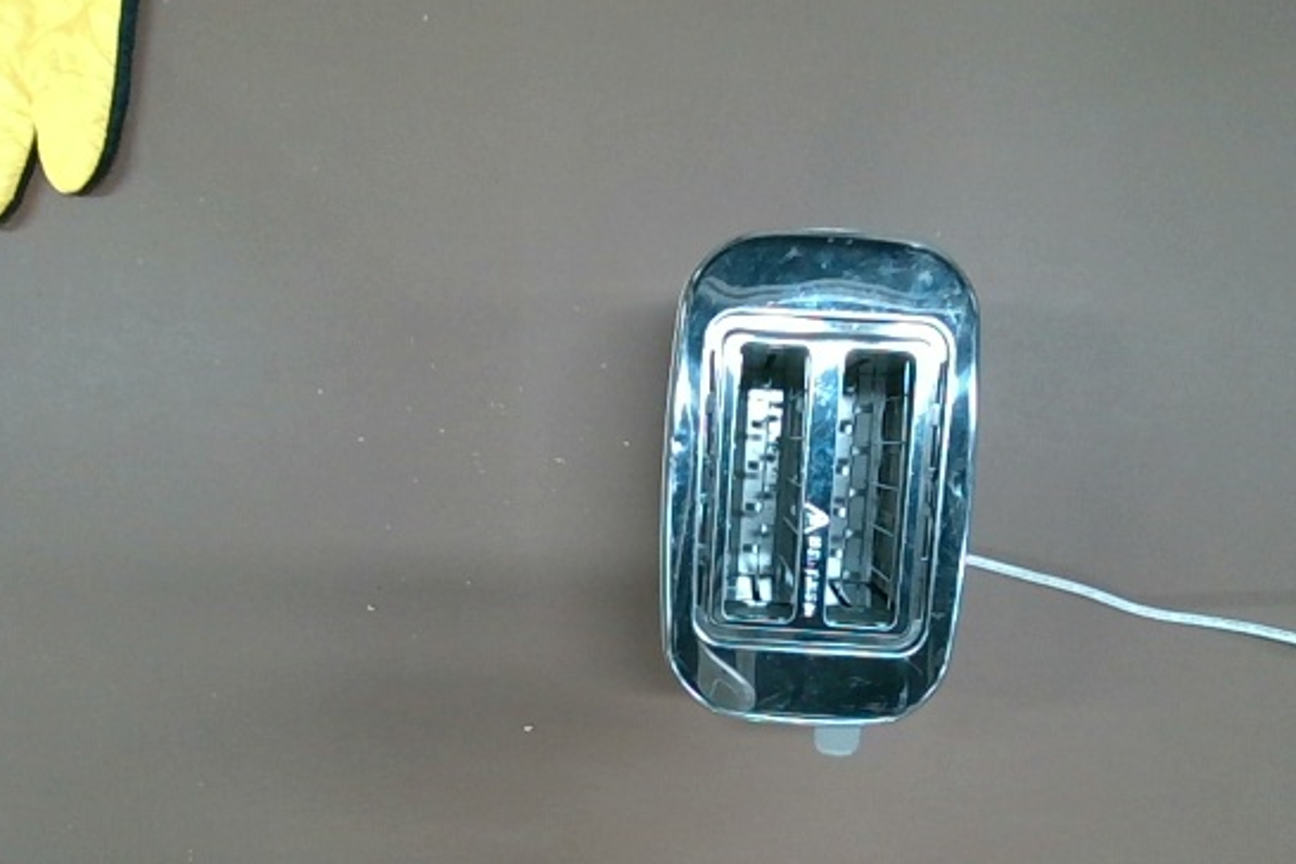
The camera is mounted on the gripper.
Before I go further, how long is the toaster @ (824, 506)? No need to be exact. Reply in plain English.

Estimated 24 centimetres.

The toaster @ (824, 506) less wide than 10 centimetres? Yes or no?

No

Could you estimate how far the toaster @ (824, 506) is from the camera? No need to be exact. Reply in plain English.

Estimated at 46 centimetres.

